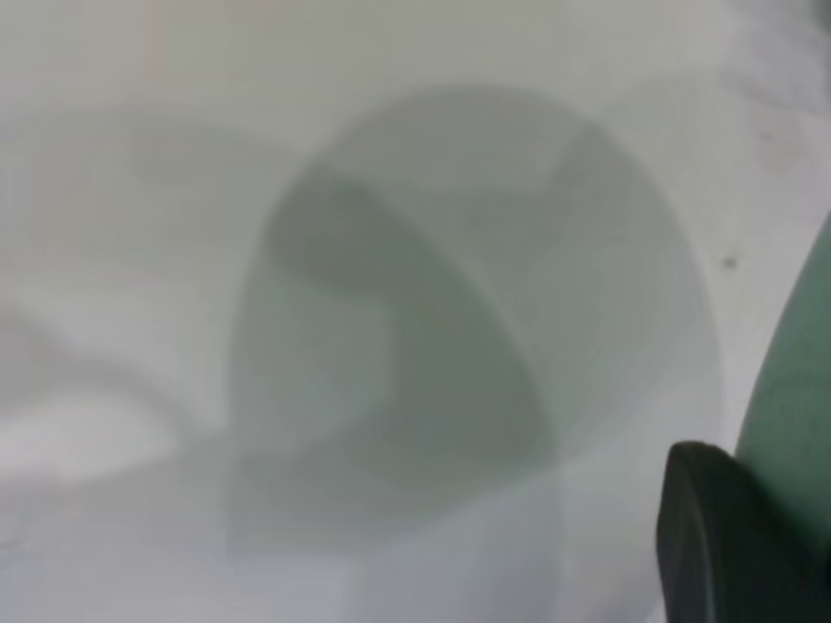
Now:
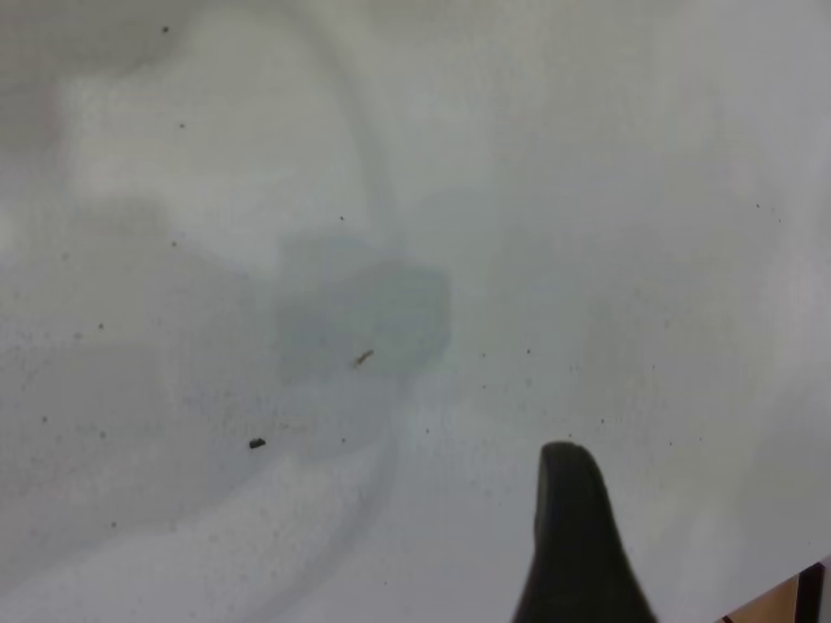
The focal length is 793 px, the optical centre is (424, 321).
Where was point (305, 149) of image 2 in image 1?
[162, 593]
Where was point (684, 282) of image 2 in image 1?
[567, 604]
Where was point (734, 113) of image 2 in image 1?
[570, 442]
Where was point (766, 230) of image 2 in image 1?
[633, 533]
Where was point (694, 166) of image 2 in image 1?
[546, 497]
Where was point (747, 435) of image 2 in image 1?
out of view
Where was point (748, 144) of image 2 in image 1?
[592, 464]
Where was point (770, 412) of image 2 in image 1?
out of view
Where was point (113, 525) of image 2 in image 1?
out of view
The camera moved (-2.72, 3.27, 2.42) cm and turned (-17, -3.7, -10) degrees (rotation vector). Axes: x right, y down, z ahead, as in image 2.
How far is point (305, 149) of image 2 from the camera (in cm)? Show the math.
Match in image 1: (162, 593)
Lens distortion: small
With the camera's turn undone = (162, 593) rotated by (17, 3.7, 10) degrees = (208, 305)
Shift in y = 305 - 149 = 156 px
Pixels from centre = 305 - 321 = -16 px
Depth = (focal length · move down - pixels from centre · move ahead) / shift = (793 · 3.27 - (-16) · 2.42) / 156 = (2593.11 - (-38.72)) / 156 = 2631.83 / 156 = 16.9 cm
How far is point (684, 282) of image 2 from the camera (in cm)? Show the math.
Match in image 1: (567, 604)
Lens distortion: small
With the camera's turn undone = (567, 604) rotated by (17, 3.7, 10) degrees = (581, 384)
Shift in x = 581 - 684 = -103 px
Pixels from centre = 581 - 424 = 157 px
Depth = (focal length · move right - pixels from centre · move ahead) / shift = (793 · (-2.72) - 157 · 2.42) / (-103) = (-2156.96 - 379.94) / (-103) = -2536.9 / (-103) = 24.6 cm
